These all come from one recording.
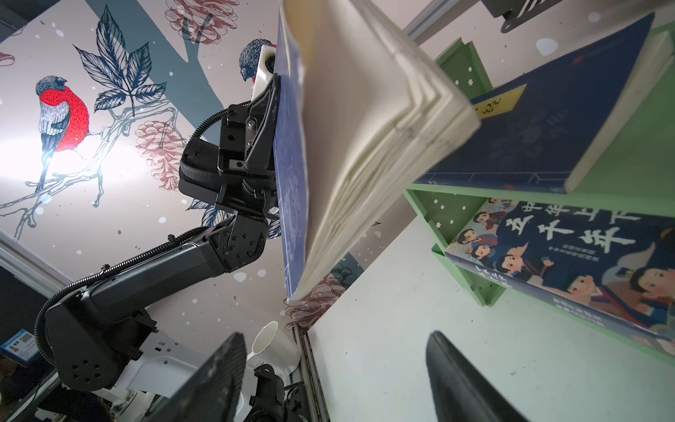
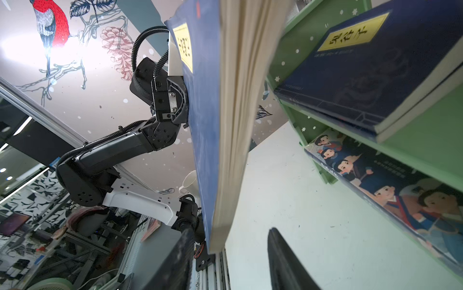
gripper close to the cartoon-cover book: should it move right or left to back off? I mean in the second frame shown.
left
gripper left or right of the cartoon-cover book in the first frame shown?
left
